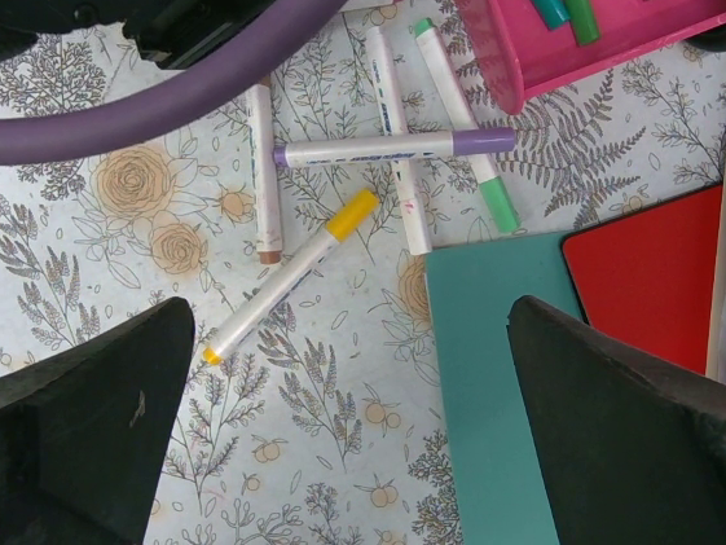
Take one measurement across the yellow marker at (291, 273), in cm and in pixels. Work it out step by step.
True size ≈ 12.2 cm
Edge pixels: (204, 359), (372, 194)
Size in the image = √((372 - 204)² + (359 - 194)²) = 235 px
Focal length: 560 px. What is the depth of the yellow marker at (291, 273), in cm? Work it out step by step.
Distance = focal length · true size / size in the image = 560 · 12.2 / 235 = 29.1 cm
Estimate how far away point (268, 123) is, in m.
0.292
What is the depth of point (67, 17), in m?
0.095
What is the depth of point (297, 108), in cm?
30.0
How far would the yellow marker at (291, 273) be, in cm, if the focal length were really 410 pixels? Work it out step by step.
Distance = focal length · true size / size in the image = 410 · 12.2 / 235 = 21.3 cm
